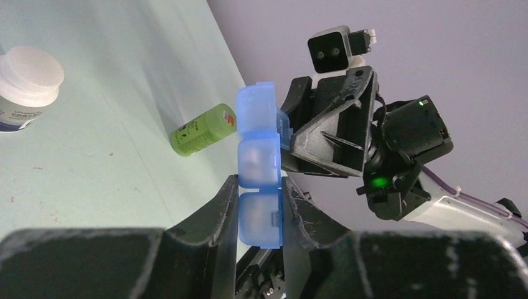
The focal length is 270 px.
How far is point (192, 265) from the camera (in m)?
0.05
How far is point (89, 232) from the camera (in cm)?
3.4
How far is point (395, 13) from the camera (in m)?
0.65
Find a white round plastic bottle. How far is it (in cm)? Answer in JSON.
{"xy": [32, 73], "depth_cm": 22.0}
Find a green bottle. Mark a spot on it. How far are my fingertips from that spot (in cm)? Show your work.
Where the fingertips would meet: at (262, 184), depth ≈ 14.9 cm
Green bottle: at (213, 126), depth ≈ 39.8 cm
Forward = object depth - fingertip depth = 39.8 - 14.9 = 24.9 cm
Right of the fingertips ≈ -7.6 cm
Down from the fingertips ≈ -5.4 cm
Straight-line distance = √(forward² + right² + down²) = √(24.9² + (-7.6)² + (-5.4)²) = 26.6 cm
